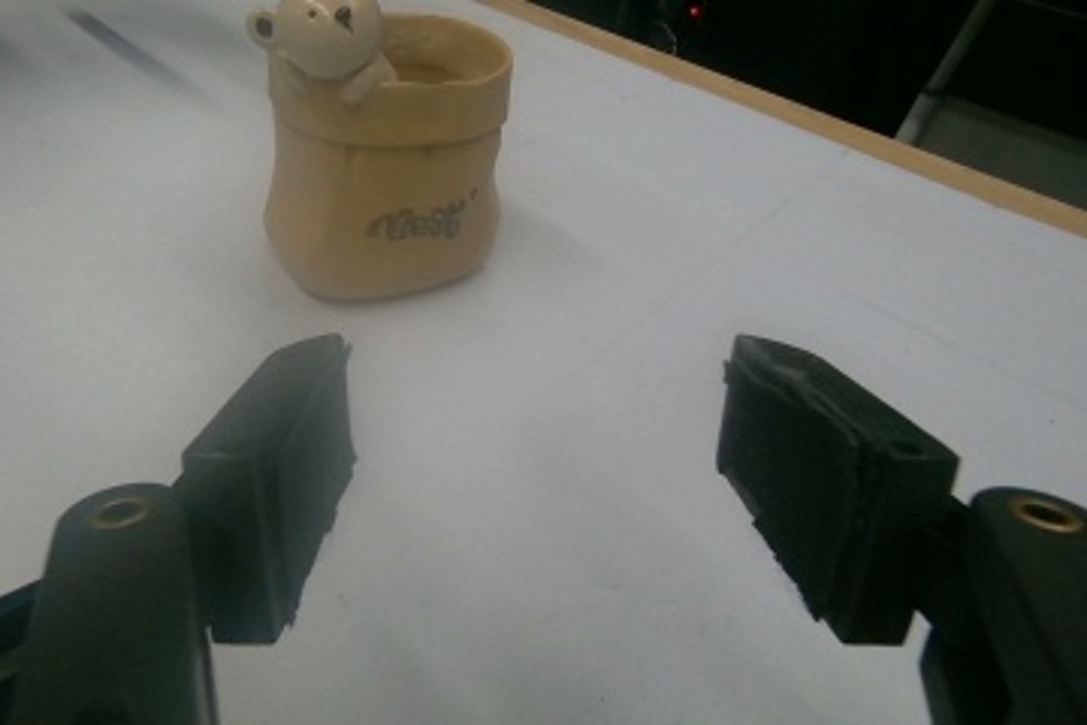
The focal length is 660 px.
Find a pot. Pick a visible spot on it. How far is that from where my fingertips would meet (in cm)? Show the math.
Where the fingertips would meet: pixel (537, 400), depth ≈ 11.2 cm
Pot: pixel (387, 149), depth ≈ 19.9 cm
Ahead = object depth − fingertip depth = 19.9 − 11.2 = 8.7 cm
Right of the fingertips ≈ -3.8 cm
Down from the fingertips ≈ -7.1 cm
Distance = √(ahead² + right² + down²) = √(8.7² + (-3.8)² + (-7.1)²) = 11.9 cm
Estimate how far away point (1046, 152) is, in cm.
130.8
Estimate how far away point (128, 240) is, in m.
0.246
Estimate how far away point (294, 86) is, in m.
0.190
